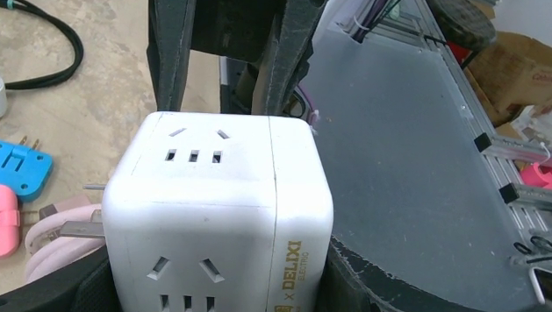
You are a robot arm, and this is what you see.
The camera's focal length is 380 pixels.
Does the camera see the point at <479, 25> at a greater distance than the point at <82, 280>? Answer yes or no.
Yes.
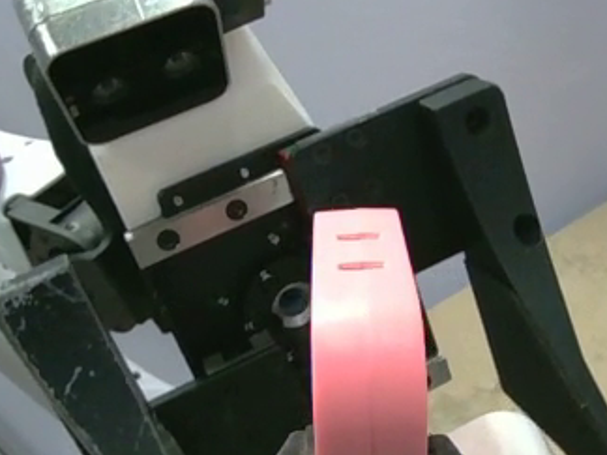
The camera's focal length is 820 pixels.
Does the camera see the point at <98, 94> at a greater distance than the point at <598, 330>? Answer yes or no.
No.
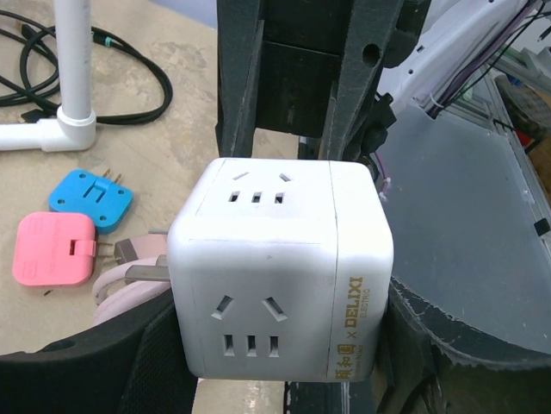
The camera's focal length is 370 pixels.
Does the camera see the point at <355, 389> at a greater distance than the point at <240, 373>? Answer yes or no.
Yes.
